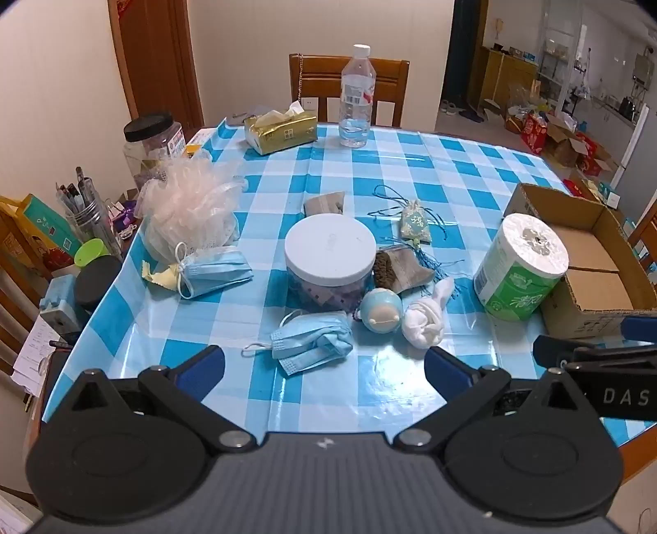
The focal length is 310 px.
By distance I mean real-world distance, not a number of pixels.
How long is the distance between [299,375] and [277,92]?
82.99 inches

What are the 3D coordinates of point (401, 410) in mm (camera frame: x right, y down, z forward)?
(74, 131, 273)

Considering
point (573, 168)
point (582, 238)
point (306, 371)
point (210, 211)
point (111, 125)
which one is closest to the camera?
point (306, 371)

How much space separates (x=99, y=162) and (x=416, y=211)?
129.6 centimetres

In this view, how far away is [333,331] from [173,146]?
0.405 metres

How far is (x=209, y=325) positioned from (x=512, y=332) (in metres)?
0.364

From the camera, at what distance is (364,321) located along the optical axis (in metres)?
0.311

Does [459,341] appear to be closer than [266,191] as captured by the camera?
Yes

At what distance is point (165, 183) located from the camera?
34.4 centimetres

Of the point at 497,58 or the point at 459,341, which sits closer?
the point at 459,341

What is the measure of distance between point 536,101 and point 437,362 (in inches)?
163.04

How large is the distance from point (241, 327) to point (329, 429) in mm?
147

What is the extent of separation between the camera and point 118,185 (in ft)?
3.774

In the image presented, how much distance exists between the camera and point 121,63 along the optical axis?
0.922 m

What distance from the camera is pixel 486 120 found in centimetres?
288.0

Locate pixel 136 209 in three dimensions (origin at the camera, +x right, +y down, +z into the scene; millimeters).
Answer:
(-257, -90, 351)

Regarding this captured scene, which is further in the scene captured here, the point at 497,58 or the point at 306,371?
the point at 497,58

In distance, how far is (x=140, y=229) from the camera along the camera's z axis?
35.8 centimetres

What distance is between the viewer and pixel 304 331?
290 millimetres

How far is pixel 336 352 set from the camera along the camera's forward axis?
0.301 meters

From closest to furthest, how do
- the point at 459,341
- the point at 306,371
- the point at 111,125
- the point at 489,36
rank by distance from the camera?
the point at 306,371 < the point at 459,341 < the point at 111,125 < the point at 489,36

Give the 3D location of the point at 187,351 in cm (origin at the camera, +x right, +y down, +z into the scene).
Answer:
(-15.2, 8.3, 30.7)

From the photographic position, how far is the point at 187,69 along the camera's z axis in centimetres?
159.4
